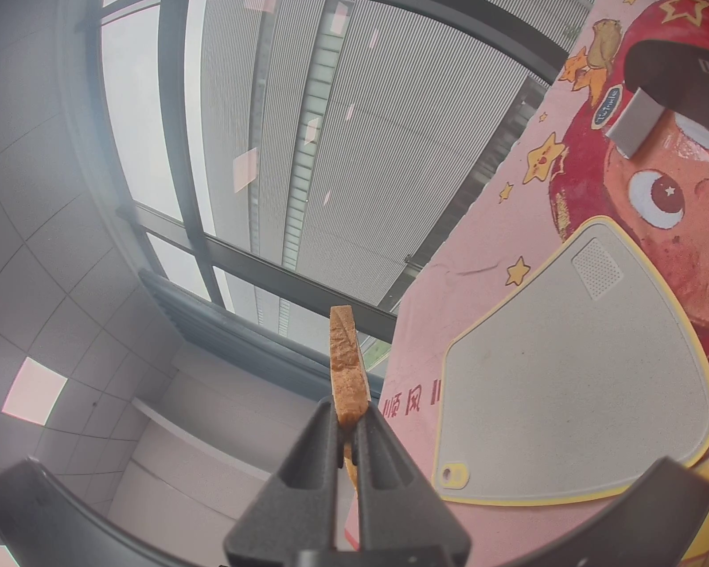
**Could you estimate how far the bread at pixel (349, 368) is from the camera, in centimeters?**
9.2 cm.

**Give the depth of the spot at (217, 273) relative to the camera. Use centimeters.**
170.1 cm.

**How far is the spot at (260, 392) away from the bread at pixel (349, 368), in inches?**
139.4 in.

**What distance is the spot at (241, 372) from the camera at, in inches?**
119.0 in.

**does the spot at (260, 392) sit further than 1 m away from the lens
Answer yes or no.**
Yes.

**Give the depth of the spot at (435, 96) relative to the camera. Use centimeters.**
59.2 cm.

